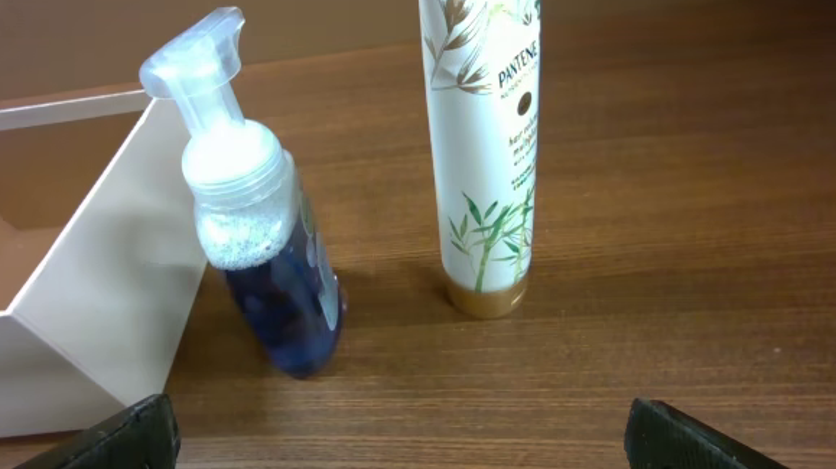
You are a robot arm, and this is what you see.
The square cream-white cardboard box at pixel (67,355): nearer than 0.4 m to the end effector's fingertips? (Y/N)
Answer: Y
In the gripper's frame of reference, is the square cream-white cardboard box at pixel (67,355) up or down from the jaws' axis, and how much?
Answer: down by 0.055 m
